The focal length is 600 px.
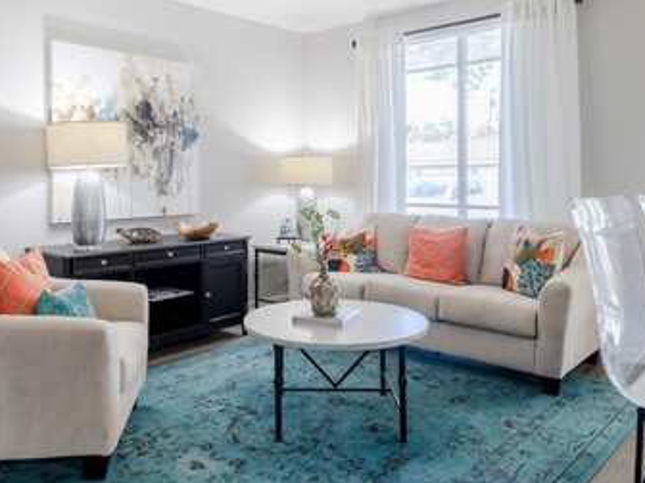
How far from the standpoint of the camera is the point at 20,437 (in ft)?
7.37

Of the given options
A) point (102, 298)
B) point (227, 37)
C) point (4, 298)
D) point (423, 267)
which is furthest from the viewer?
point (227, 37)

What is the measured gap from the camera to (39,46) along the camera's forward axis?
3.69 metres

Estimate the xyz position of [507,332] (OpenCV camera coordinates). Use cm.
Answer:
(101, 49, 345)

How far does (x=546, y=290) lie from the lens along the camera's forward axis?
3319mm

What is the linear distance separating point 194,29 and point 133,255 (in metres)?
2.07

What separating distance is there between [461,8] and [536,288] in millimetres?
2373

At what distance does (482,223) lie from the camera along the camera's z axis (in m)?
4.28

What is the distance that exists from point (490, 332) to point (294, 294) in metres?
1.59

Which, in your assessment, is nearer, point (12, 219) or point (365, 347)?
point (365, 347)

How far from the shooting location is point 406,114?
512 centimetres

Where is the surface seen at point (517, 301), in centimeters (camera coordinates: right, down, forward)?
(108, 33, 348)

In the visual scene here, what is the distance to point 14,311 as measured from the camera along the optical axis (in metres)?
2.42

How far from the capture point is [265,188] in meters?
5.46

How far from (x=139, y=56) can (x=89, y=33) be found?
15.5 inches

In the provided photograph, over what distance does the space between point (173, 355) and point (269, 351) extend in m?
0.63

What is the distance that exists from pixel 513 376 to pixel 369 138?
2.47 meters

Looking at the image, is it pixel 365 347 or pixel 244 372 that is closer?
pixel 365 347

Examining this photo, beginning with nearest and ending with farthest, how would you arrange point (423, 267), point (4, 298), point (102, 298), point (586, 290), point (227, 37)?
point (4, 298) < point (102, 298) < point (586, 290) < point (423, 267) < point (227, 37)

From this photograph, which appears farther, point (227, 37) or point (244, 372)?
point (227, 37)

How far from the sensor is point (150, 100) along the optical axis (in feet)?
14.3

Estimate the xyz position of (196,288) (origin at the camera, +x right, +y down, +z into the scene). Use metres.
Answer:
(-0.91, 0.33, 4.29)

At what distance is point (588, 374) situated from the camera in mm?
3687
